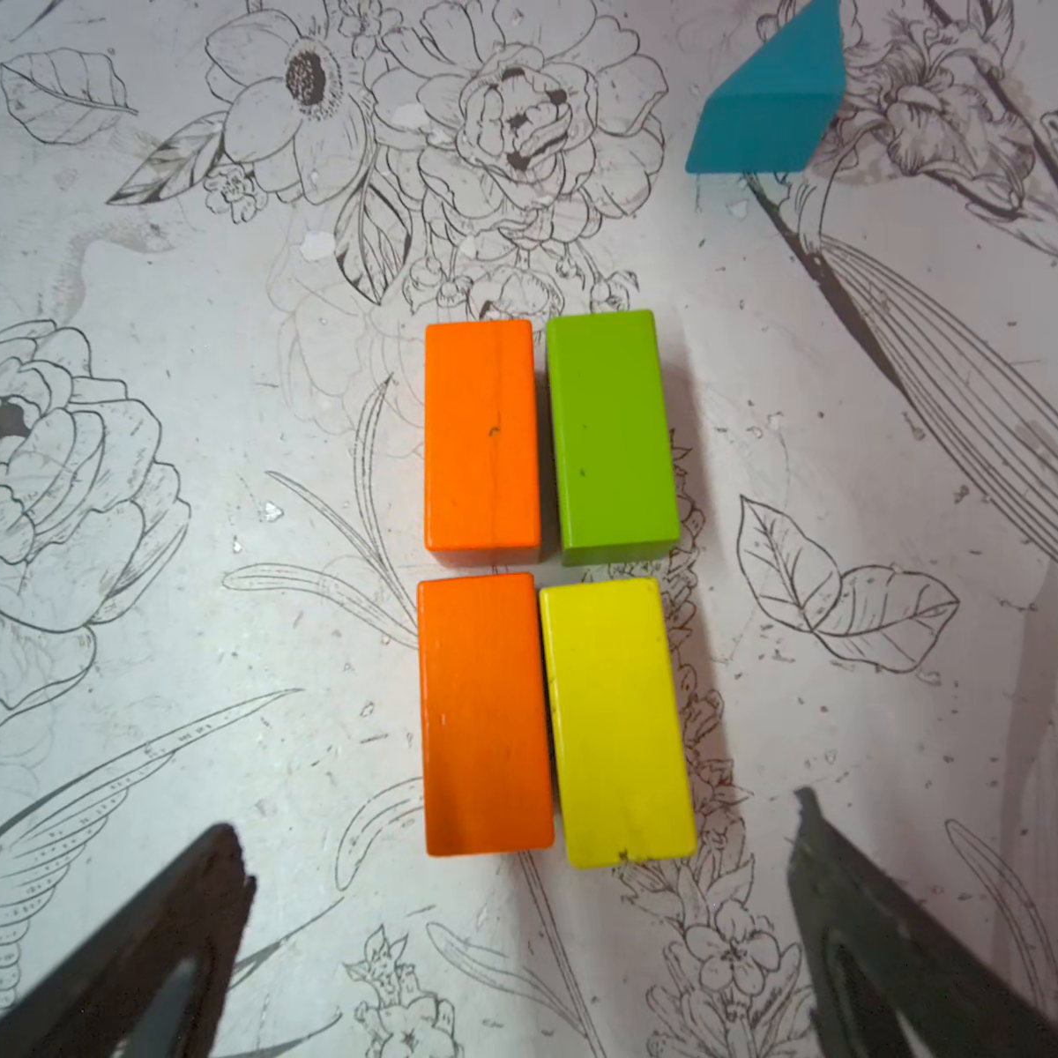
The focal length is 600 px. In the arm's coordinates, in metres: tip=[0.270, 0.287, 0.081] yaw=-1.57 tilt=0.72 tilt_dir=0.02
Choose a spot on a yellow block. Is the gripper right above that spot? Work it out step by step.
Yellow block: pixel (614, 724)
Where the gripper would land: (517, 806)
Error right in the image: about 0.023 m
Error up in the image: about 0.017 m
Image right, in the arm's axes = (cos(yaw), sin(yaw)) = (cos(-1.57), sin(-1.57)) = (0.001, -1.000)
Image up, in the arm's axes = (-sin(yaw), cos(yaw)) = (1.000, 0.001)
Move = error right * image right + error up * image up = 0.023 * (0.001, -1.000) + 0.017 * (1.000, 0.001) = (0.017, -0.023) m
Target = tip + move = (0.270, 0.287) + (0.017, -0.023) = (0.287, 0.264) m
Distance to move = sqrt(0.017^2 + (-0.023)^2) = 0.029 m
Lined up (within 0.02 m)? 0.029 >= 0.02, so no
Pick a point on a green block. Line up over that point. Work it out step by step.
Green block: pixel (607, 431)
Where the gripper would land: (517, 806)
Error right in the image: about 0.023 m
Error up in the image: about 0.085 m
Image right, in the arm's axes = (cos(yaw), sin(yaw)) = (cos(-1.57), sin(-1.57)) = (0.001, -1.000)
Image up, in the arm's axes = (-sin(yaw), cos(yaw)) = (1.000, 0.001)
Move = error right * image right + error up * image up = 0.023 * (0.001, -1.000) + 0.085 * (1.000, 0.001) = (0.085, -0.023) m
Target = tip + move = (0.270, 0.287) + (0.085, -0.023) = (0.355, 0.264) m
Distance to move = sqrt(0.085^2 + (-0.023)^2) = 0.088 m
Lined up before the move (within 0.02 m)? 0.088 >= 0.02, so no
